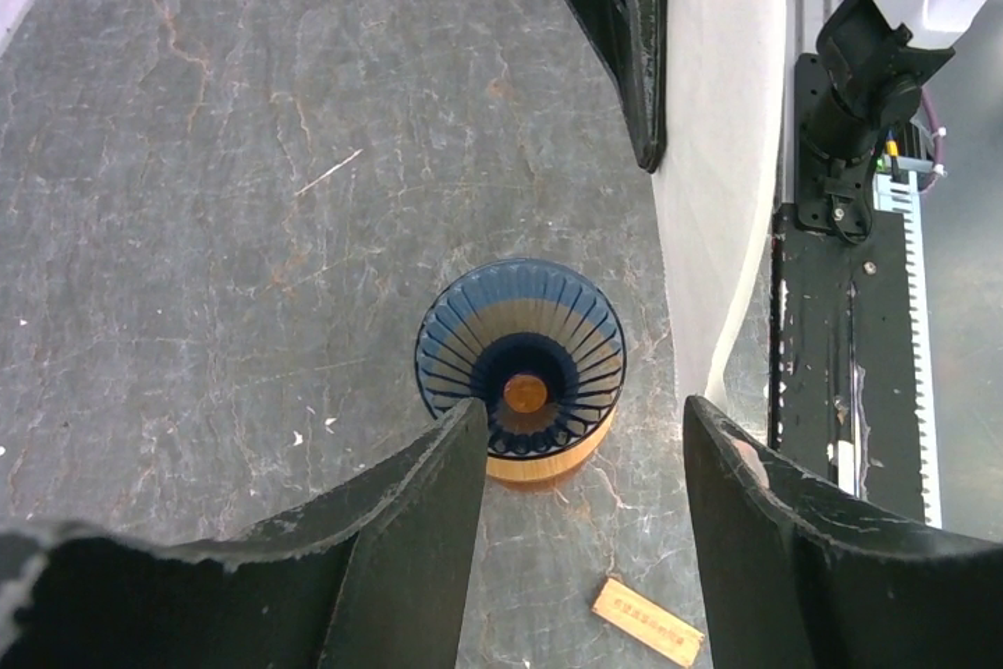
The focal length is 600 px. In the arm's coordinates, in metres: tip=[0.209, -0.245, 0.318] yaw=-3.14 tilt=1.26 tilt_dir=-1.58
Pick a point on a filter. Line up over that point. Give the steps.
Filter: pixel (521, 344)
Going straight down, the gripper lands at: (575, 517)
Error right in the picture ≈ -0.031 m
Error up in the picture ≈ 0.080 m
Picture right, in the arm's axes = (cos(yaw), sin(yaw)) = (cos(-3.14), sin(-3.14)) = (-1.000, -0.002)
Picture up, in the arm's axes = (-sin(yaw), cos(yaw)) = (0.002, -1.000)
Move = error right · picture right + error up · picture up = -0.031 · (-1.000, -0.002) + 0.080 · (0.002, -1.000) = (0.031, -0.080) m
Target = tip + move = (0.209, -0.245) + (0.031, -0.080) = (0.240, -0.325) m
Distance to move = √(0.031² + (-0.080)²) = 0.086 m
Lined up to begin with (within 0.02 m)? 0.086 ≥ 0.02, so no
